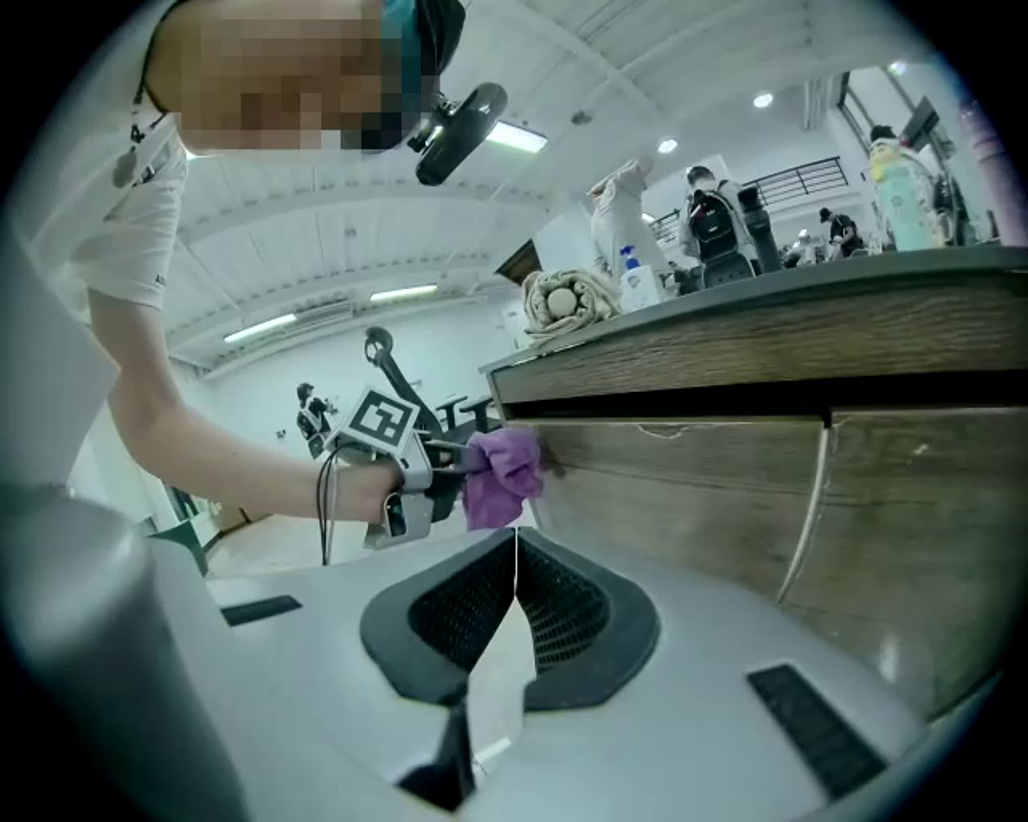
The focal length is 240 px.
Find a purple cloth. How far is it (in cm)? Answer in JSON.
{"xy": [493, 495], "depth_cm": 30.7}
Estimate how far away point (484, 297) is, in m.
5.26
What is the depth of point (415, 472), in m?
0.22
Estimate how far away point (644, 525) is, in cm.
23.8
